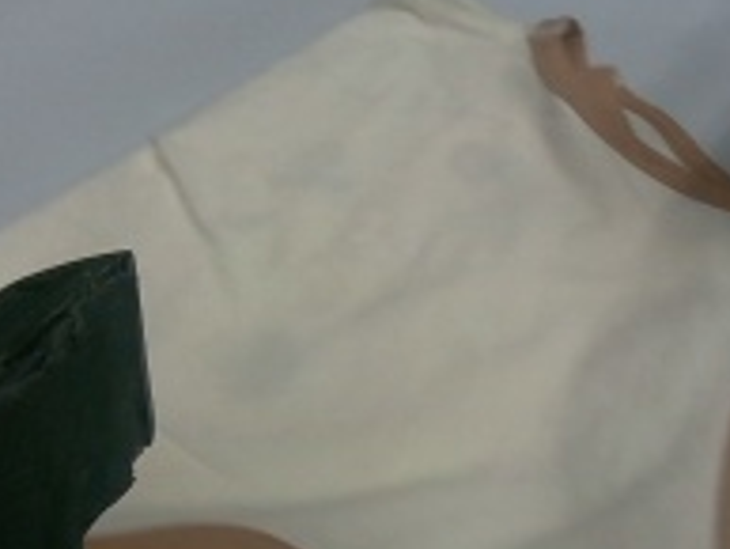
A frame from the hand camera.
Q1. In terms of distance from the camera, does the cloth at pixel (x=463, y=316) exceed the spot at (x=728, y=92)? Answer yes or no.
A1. no

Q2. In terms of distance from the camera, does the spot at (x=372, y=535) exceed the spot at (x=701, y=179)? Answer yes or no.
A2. no

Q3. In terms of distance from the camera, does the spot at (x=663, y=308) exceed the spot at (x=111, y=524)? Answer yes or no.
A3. yes

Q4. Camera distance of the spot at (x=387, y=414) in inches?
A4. 8.3

